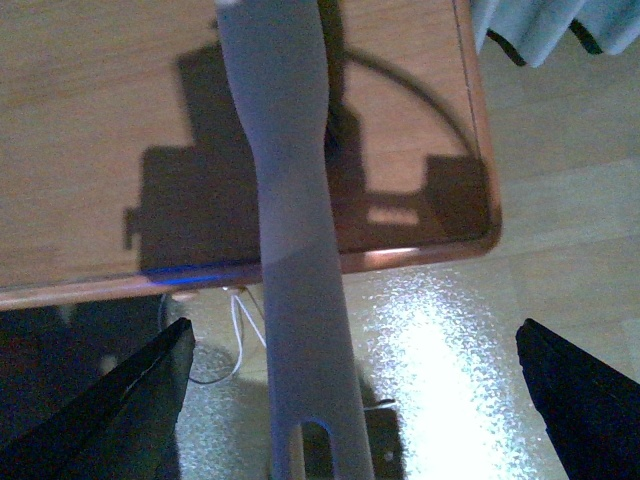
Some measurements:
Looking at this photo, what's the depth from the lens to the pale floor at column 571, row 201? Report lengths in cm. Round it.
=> 71cm
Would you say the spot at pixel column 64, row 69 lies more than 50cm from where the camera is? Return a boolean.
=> false
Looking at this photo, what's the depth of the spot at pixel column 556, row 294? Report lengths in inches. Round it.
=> 27in
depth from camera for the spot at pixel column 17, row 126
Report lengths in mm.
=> 226mm
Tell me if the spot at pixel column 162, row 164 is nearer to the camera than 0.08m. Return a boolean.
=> false
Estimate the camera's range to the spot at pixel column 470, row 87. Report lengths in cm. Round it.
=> 19cm
